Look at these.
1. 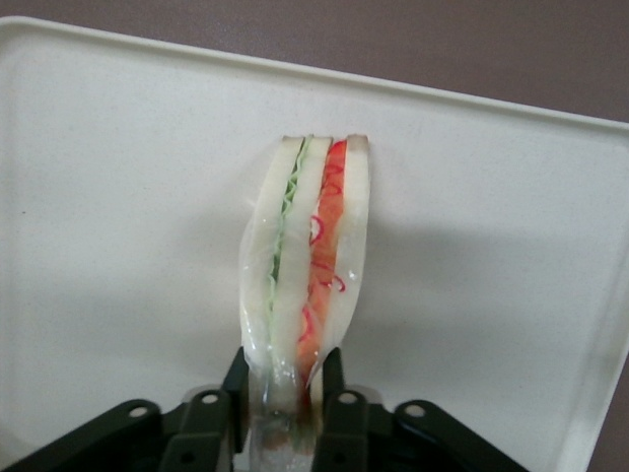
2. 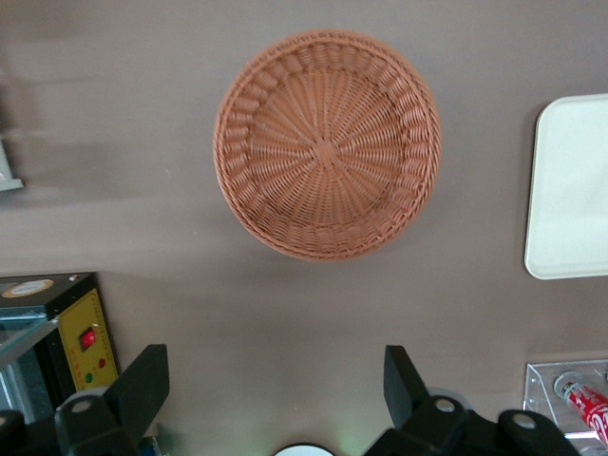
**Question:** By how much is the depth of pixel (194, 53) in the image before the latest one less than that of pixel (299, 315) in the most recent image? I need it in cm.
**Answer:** 40 cm

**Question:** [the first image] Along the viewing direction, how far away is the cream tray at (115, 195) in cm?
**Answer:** 22 cm

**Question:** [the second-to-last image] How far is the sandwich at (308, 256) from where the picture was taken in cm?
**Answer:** 15 cm

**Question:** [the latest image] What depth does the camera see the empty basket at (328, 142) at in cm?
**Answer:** 51 cm

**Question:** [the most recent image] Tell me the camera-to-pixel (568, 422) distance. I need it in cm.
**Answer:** 65 cm

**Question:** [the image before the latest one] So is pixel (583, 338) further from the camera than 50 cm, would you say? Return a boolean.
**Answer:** false

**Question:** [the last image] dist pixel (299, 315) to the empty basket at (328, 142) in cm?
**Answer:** 28 cm

